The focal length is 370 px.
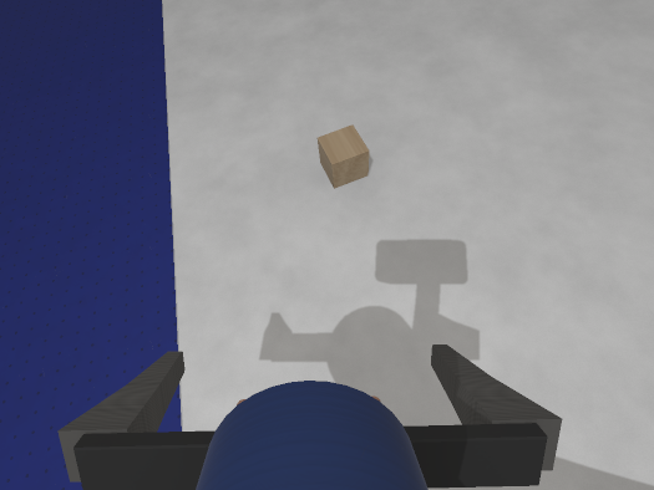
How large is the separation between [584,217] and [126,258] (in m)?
1.147

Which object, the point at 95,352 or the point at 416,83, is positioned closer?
the point at 416,83

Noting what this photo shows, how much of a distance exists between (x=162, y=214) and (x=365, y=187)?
3.297 feet

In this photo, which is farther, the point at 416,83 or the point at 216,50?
the point at 216,50

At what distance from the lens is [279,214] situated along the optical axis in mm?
337

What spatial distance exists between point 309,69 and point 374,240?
24.1 cm

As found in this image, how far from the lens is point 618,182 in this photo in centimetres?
32.8

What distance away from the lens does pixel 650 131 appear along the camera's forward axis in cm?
35.1

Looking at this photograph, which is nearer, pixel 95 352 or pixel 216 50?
pixel 216 50

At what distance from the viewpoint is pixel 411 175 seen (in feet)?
1.138

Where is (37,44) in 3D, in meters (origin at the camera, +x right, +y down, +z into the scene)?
(-1.418, -0.988, 1.706)

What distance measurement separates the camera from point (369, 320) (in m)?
0.286

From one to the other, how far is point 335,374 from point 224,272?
126mm

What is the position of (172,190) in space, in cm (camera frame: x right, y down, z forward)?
(-15.6, -5.5, 36.0)

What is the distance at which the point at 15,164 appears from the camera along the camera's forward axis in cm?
132.9

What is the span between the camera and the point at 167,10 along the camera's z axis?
20.38 inches

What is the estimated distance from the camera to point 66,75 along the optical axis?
5.141 feet

